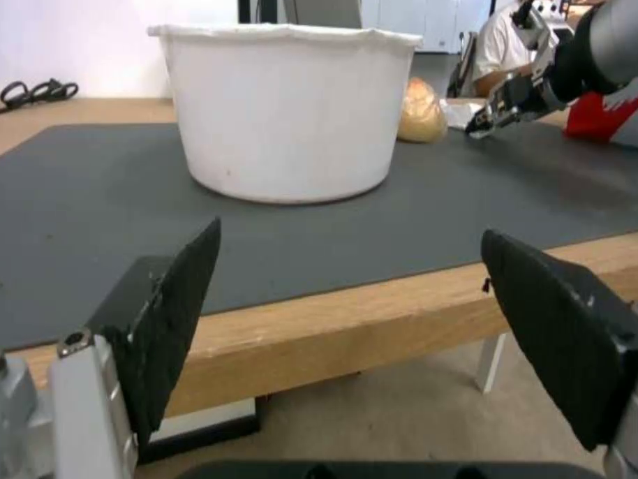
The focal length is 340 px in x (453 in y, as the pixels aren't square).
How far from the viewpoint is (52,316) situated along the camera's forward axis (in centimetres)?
15.9

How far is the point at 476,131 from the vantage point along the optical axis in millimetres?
473

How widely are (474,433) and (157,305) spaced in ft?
4.01

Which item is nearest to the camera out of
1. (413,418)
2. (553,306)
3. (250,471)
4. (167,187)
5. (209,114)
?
(250,471)

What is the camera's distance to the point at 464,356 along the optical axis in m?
1.35

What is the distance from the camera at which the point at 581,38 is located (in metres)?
0.32

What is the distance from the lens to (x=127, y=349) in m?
0.08

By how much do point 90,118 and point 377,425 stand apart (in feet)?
3.25

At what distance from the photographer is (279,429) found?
1.08 metres

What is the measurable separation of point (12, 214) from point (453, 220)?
12.44 inches

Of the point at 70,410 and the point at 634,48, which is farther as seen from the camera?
the point at 634,48

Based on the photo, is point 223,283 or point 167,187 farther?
point 167,187

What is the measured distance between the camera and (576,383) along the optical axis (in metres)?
0.08

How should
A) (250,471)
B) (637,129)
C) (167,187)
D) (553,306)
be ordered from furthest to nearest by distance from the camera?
(637,129) → (167,187) → (553,306) → (250,471)

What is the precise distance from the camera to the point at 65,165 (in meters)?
0.32

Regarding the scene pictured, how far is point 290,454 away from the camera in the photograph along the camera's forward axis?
101.8 cm

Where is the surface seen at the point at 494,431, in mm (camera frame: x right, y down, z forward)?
(575, 470, 1092)

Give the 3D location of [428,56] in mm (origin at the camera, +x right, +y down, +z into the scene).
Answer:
(1020, -1272, 3124)

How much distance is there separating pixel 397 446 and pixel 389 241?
96.8 cm

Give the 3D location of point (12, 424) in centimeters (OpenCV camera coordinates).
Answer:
(-6.4, 2.9, 7.0)

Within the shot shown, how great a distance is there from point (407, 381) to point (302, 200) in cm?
110.9

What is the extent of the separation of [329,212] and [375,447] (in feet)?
3.08

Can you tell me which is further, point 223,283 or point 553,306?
point 223,283
